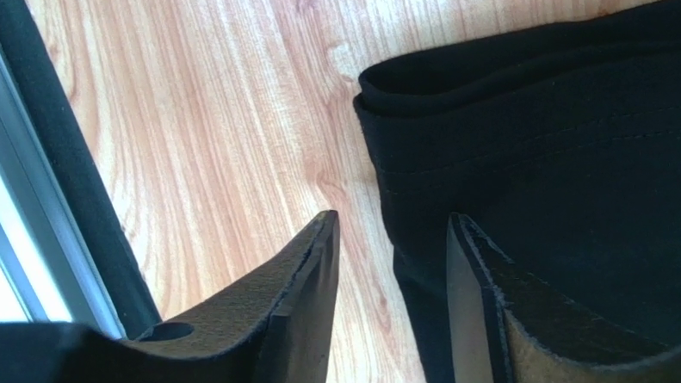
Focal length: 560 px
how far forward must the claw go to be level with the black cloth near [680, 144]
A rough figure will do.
9 mm
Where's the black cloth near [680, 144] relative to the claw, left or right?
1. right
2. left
1.
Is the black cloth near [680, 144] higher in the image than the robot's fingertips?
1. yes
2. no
1.
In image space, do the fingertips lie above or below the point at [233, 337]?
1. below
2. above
2.
